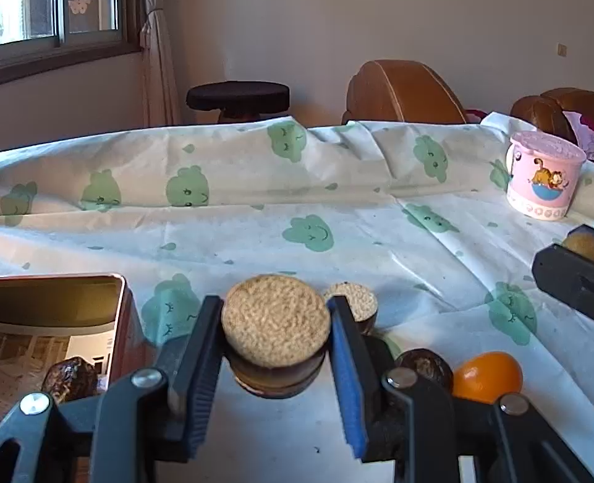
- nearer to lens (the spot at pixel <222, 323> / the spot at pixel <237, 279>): The spot at pixel <222, 323>.
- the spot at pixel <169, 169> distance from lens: 37 cm.
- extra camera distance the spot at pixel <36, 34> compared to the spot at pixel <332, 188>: 81 cm.
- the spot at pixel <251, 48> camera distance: 224 cm.
